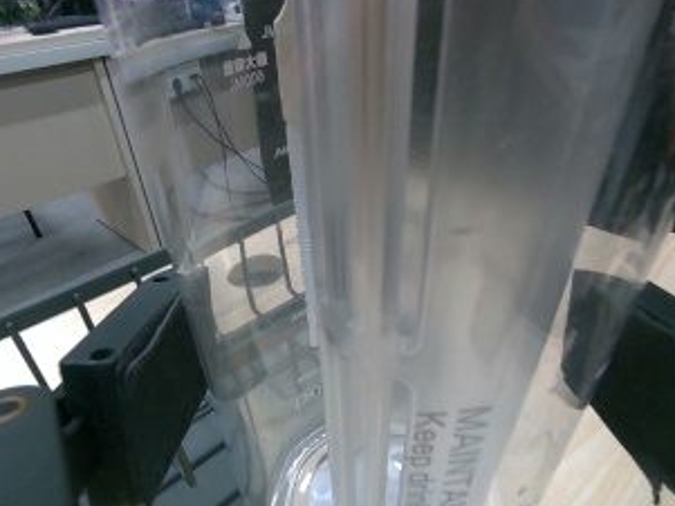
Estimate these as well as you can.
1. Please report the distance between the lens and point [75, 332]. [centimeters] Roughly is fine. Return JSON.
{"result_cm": 36}
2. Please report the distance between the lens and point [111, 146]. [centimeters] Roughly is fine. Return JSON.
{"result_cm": 156}
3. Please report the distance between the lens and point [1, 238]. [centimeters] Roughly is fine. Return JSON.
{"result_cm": 205}
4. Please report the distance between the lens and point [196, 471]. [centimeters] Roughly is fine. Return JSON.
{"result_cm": 22}
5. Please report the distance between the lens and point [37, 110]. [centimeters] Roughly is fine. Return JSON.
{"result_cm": 140}
